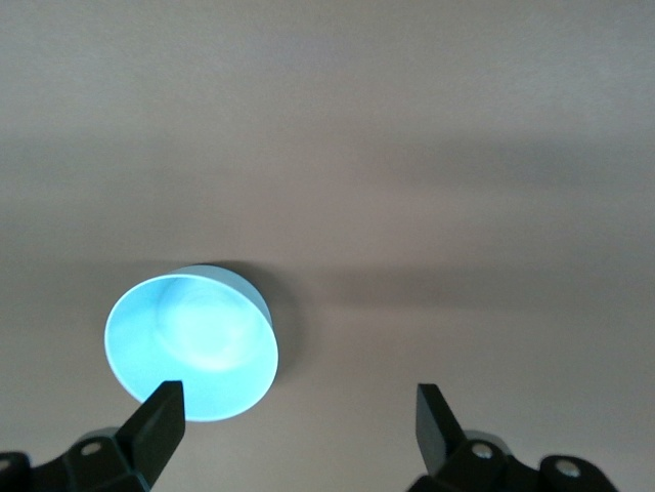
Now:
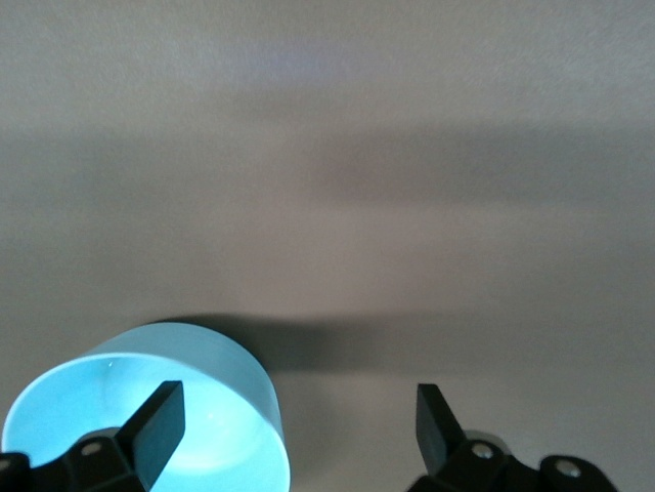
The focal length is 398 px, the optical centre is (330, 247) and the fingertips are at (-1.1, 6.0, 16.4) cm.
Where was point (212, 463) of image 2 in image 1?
[229, 364]
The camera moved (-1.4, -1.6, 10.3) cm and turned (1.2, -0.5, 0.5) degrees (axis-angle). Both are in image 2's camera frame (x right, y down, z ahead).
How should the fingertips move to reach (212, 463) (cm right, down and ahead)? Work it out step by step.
Same point in image 1: (229, 364)
Lens distortion: small
With the camera's turn undone = (229, 364) rotated by (-1.2, 0.5, -0.5) degrees = (233, 374)
Disparity in y = 374 - 463 = -89 px
Pixels from centre = 374 - 247 = 127 px
Depth = (focal length * move down - pixels from centre * move ahead) / disparity = (398 * (-1.6) - 127 * 10.3) / (-89) = (-636.8 - 1308.1) / (-89) = -1944.9 / (-89) = 21.9 cm
Right of the camera ~ -6.6 cm
Down from the camera ~ 12.0 cm
Offset = (right, down, depth) - fingertips = (-6.6, 12.0, 21.9) - (-1.1, 6.0, 16.4) = (-5.5, 6.0, 5.5) cm
Would closing now pinch that exact spot? no
